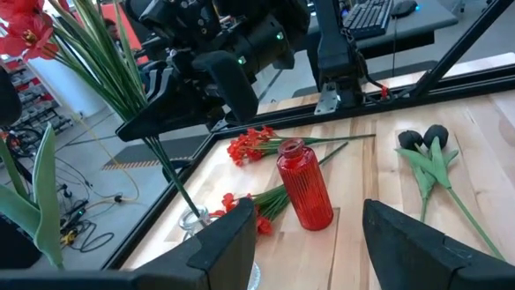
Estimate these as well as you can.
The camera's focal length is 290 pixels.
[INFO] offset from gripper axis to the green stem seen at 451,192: right by 0.209 m, down by 0.111 m
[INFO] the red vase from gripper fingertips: 0.251 m
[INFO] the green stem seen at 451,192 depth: 0.374 m
